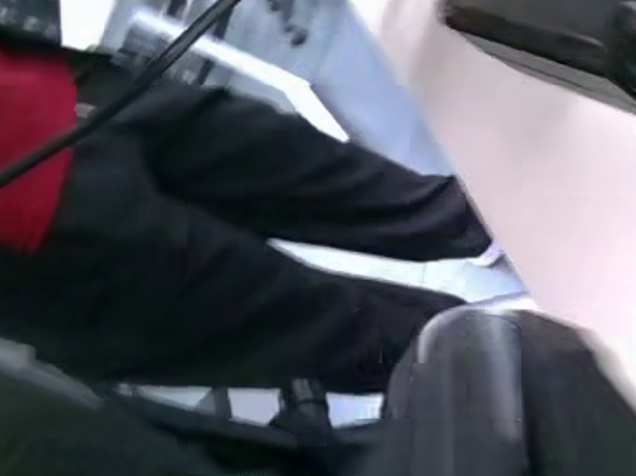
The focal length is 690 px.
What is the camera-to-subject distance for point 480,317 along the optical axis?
0.262ft

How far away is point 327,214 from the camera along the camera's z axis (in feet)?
2.847

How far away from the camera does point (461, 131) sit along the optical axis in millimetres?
213

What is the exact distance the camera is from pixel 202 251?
0.696 metres

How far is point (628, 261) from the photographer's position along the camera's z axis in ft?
0.479

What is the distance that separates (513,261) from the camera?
178 mm

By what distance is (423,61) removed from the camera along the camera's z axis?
9.54 inches

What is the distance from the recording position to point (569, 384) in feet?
0.220
